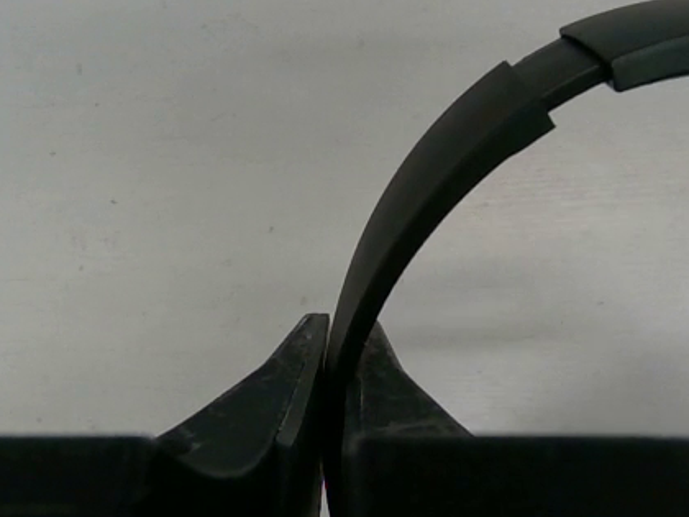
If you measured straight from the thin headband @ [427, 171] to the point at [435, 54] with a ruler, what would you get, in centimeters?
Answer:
Somewhere around 28.7 cm.
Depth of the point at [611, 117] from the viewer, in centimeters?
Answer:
It's 35.0 cm away.
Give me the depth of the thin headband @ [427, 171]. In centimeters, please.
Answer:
I'd say 9.6 cm.
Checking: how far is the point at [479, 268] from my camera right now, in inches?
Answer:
Roughly 14.0 in from the viewpoint.
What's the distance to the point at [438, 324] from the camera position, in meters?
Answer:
Somewhere near 0.358 m.
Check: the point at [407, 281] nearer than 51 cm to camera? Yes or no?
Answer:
Yes
